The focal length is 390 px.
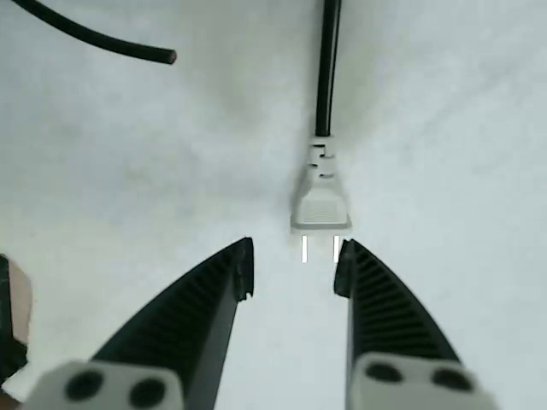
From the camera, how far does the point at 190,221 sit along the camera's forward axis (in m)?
0.162

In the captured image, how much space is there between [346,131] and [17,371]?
20.1 centimetres

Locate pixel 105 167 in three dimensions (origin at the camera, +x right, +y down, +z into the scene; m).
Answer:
(-0.064, -0.012, 0.153)

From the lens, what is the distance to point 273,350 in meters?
0.195

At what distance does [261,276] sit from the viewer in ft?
0.572

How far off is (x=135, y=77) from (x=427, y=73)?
0.332 ft

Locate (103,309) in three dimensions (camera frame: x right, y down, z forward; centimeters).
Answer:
(-7.9, 5.3, 18.6)

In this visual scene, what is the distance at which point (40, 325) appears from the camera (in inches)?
7.62

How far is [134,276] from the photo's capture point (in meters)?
0.176

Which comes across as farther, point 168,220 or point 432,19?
point 168,220

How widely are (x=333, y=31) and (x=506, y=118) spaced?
7.0 centimetres

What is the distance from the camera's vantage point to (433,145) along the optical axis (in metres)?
0.144

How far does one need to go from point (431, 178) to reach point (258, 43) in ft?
0.269

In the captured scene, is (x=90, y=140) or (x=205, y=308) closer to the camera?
(x=205, y=308)

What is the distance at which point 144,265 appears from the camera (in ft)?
0.568

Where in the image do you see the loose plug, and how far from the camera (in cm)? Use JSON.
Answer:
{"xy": [320, 206], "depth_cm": 15.3}

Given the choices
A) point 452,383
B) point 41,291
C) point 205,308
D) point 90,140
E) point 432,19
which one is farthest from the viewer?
point 41,291

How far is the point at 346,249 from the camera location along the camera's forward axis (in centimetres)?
12.2
